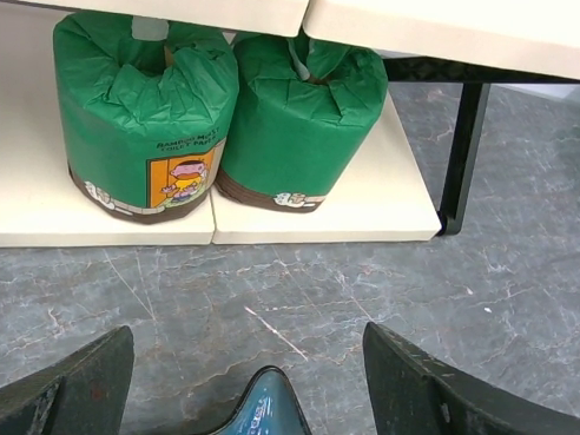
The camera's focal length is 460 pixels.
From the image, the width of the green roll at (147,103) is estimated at 4.1 in.
